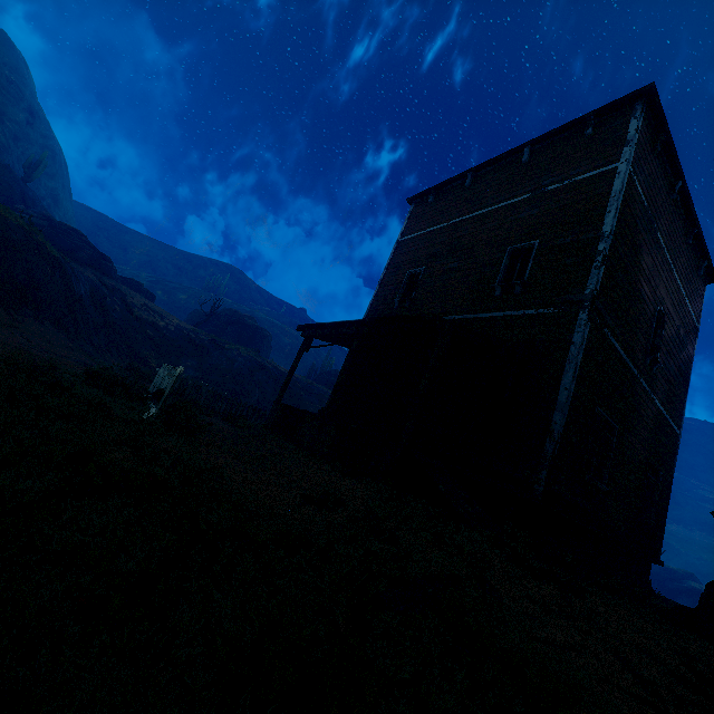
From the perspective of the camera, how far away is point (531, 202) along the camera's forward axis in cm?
1013

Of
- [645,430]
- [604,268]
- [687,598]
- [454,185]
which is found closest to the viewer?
[604,268]

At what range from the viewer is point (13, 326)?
12336 mm

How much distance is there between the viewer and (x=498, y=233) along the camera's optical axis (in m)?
10.6

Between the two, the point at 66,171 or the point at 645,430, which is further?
the point at 66,171

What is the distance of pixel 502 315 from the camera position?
29.7ft

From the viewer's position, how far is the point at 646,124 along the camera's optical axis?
357 inches

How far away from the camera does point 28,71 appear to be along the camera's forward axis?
57656 millimetres

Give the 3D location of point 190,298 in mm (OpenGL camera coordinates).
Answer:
(-30134, 10582, -64500)

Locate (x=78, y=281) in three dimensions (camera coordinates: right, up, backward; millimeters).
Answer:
(-15801, 4275, -20266)

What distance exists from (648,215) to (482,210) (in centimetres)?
436

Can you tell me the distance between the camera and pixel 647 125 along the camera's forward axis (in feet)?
30.0

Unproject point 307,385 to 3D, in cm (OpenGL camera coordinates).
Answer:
(-465, -266, -3341)

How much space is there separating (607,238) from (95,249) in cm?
3650

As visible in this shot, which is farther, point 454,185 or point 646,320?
point 454,185

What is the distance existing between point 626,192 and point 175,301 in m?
67.0

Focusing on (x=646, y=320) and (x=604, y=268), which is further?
(x=646, y=320)

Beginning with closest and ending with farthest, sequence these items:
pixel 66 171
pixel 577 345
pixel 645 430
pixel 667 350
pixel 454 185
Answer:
pixel 577 345
pixel 645 430
pixel 667 350
pixel 454 185
pixel 66 171

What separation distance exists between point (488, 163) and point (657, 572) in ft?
189

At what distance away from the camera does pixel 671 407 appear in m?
11.1

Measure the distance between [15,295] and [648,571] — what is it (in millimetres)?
23998

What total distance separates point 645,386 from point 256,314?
63402 mm

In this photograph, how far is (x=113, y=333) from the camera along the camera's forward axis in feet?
76.3
